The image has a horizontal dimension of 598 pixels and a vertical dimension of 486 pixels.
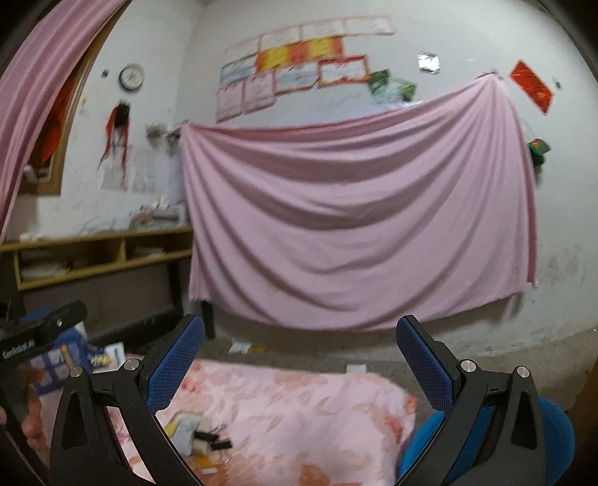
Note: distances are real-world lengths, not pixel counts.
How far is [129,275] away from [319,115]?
1.345 m

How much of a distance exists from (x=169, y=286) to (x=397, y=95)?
5.697ft

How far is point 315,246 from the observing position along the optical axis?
1003 mm

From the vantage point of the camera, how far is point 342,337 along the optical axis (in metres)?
1.061

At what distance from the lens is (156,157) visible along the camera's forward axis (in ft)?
3.959

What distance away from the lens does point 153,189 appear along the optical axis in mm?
1216

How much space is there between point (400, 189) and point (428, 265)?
336mm

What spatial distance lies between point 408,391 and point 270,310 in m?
0.732

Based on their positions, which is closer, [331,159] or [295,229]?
[331,159]

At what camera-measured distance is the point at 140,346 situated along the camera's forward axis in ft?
3.387

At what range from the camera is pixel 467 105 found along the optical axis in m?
0.694

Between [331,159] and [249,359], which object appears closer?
[331,159]

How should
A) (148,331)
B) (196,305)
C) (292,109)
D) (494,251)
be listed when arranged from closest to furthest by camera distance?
(494,251)
(292,109)
(148,331)
(196,305)

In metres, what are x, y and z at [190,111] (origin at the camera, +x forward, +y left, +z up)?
(1.235, 0.717, 0.934)

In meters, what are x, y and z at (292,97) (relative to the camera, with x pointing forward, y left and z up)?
(1.015, 0.019, 0.790)

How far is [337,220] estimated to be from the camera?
3.155 feet

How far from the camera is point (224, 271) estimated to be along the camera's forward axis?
1.100 meters
